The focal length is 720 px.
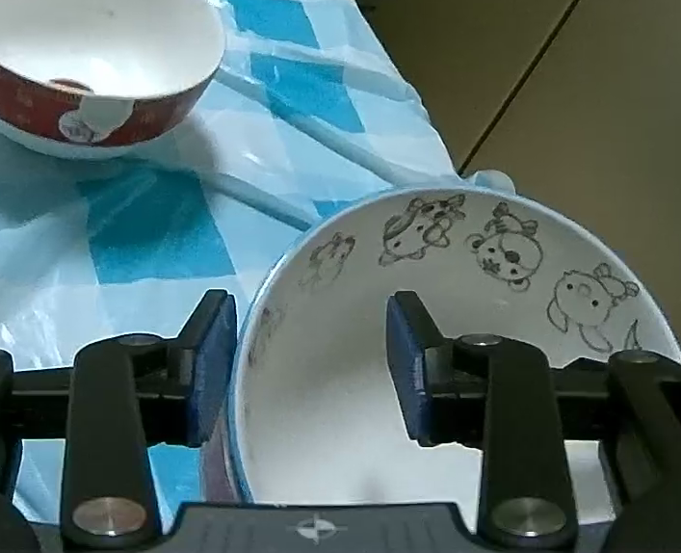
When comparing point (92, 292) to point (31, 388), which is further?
point (92, 292)

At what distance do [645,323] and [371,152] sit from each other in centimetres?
17.3

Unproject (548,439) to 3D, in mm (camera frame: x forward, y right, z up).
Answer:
(81, 24, -20)

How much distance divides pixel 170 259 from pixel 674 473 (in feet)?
0.631

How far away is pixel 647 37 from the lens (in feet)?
2.097

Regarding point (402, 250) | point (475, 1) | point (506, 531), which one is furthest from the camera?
point (475, 1)

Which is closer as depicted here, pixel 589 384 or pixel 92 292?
pixel 589 384

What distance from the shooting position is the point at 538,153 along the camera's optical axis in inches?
31.07

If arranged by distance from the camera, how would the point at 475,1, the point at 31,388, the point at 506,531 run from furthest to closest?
the point at 475,1, the point at 31,388, the point at 506,531

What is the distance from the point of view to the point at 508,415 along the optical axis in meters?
0.087

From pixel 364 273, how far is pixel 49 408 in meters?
0.098

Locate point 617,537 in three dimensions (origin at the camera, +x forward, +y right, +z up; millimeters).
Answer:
(61, 25, -25)

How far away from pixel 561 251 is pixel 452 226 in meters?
0.029

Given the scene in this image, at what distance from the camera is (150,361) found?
0.106 metres

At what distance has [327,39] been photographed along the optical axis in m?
0.377

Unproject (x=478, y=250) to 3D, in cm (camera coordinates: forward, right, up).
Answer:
(18.4, 3.6, 0.6)

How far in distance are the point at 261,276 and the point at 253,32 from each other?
163mm

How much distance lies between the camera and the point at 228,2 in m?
0.361

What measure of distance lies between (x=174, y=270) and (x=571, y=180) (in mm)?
604

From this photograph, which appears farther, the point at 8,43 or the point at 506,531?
the point at 8,43

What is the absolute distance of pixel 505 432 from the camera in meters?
0.083

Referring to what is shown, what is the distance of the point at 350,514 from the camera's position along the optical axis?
0.068 meters

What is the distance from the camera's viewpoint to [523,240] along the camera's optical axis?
0.595ft
